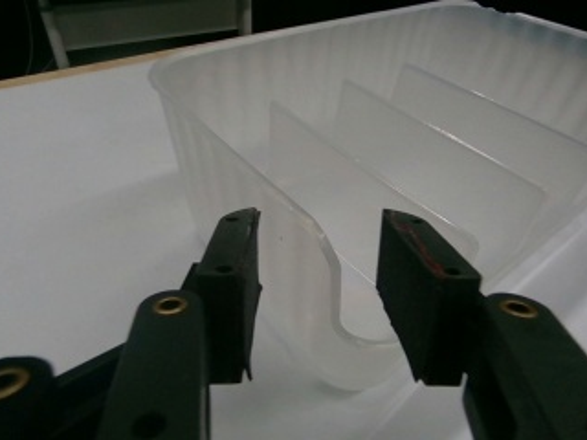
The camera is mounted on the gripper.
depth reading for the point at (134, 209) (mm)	230
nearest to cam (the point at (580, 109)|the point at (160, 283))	point at (160, 283)
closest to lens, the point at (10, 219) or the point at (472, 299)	point at (472, 299)
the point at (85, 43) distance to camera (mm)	1445
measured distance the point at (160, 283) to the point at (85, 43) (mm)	1594
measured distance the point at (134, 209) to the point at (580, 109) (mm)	272
